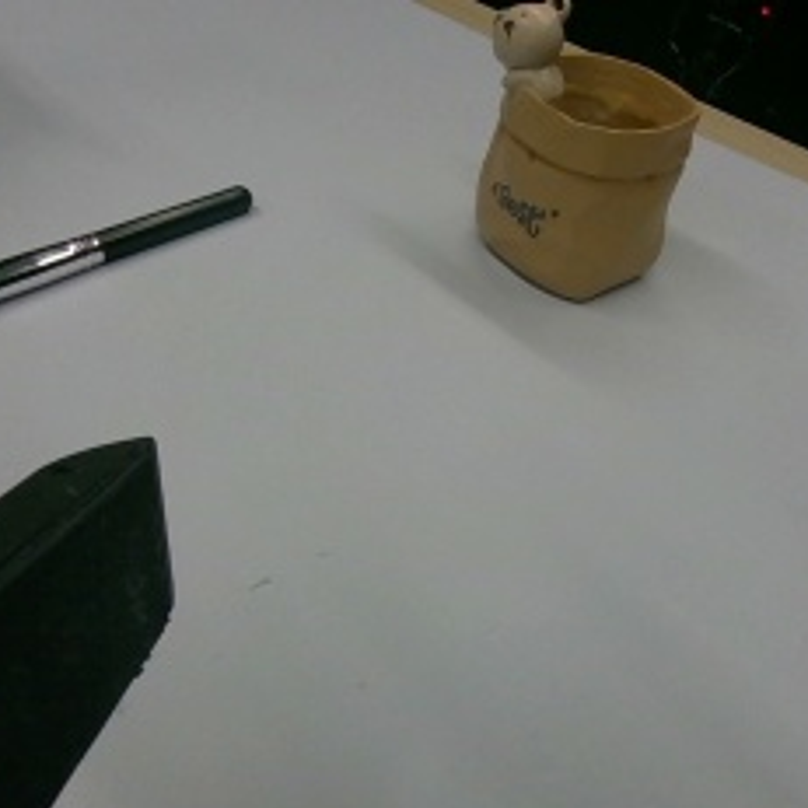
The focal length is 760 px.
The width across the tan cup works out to 7cm.
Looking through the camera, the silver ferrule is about 29cm away.
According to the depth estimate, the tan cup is 28cm from the camera.
